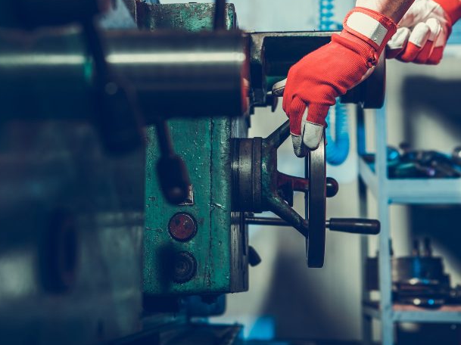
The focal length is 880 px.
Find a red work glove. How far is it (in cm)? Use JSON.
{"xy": [331, 74], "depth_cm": 124.3}
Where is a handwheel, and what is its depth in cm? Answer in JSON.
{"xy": [281, 191], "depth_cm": 130.5}
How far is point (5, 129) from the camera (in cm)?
67.1
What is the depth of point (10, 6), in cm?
67.0
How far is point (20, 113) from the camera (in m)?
0.684
